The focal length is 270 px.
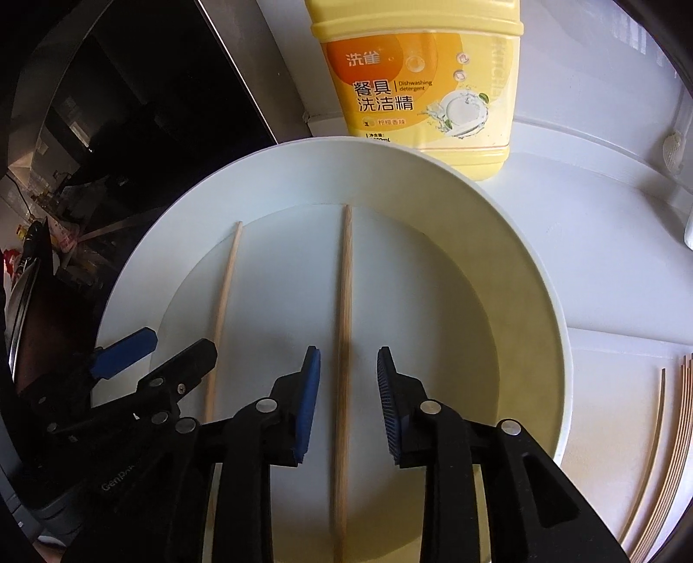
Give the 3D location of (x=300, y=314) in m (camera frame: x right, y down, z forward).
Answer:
(-0.030, 0.012, 0.166)

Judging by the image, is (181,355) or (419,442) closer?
(419,442)

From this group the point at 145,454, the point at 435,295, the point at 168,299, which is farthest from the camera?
the point at 168,299

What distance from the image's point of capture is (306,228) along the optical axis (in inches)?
7.58

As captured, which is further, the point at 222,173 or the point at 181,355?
the point at 222,173

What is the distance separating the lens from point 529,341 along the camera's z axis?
0.10 m

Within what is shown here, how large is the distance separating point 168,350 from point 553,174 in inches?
15.68

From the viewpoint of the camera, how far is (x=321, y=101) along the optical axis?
23.2 cm

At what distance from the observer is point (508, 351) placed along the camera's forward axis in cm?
11.5

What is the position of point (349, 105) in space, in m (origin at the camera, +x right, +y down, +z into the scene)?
(0.001, -0.135, 0.155)

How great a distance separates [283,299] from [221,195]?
0.327 ft

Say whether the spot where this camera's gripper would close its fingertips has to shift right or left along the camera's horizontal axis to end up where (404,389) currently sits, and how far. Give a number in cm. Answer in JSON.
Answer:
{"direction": "right", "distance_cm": 1.9}

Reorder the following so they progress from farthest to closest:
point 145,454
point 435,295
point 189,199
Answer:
point 189,199 → point 435,295 → point 145,454

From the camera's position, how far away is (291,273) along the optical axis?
7.08 inches

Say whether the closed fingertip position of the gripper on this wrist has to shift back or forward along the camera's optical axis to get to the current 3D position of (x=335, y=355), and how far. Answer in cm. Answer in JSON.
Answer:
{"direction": "forward", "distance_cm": 2.1}

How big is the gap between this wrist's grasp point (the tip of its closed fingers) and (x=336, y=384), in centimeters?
2.0

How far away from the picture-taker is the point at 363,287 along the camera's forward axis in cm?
16.3

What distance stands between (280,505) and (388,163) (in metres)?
0.21

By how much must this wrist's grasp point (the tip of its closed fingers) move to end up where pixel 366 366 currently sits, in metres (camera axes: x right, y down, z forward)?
(0.009, 0.002, 0.014)

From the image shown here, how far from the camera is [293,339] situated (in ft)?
0.52

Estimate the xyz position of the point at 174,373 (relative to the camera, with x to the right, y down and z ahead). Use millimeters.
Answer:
(-81, 37, 102)

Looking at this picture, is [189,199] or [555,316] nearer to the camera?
[555,316]

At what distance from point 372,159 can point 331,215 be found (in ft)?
0.19

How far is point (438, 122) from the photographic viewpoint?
15.2cm

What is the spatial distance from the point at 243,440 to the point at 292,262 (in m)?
0.14

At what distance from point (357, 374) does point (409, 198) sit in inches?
4.24

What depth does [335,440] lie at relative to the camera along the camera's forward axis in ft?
0.42
